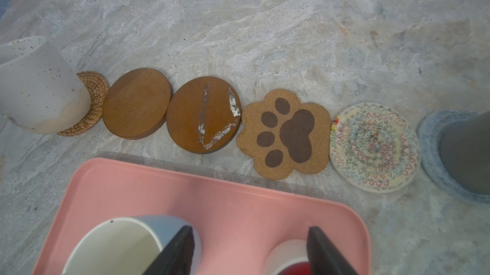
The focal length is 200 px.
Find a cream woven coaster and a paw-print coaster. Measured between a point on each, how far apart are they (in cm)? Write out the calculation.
Cream woven coaster: at (373, 147), depth ≈ 24.6 cm
Paw-print coaster: at (284, 135), depth ≈ 26.8 cm
Gap in the image plane ≈ 11.0 cm
Depth gap = 26.8 - 24.6 = 2.2 cm
Distance = √(gap in the image plane² + depth gap²) = √(11.0² + 2.2²) = 11.2 cm
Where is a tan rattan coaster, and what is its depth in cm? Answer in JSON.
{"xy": [92, 96], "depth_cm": 32.0}
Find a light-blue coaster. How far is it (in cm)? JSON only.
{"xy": [429, 144], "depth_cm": 24.0}
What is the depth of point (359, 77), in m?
0.287
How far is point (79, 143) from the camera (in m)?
0.303
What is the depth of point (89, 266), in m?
0.159
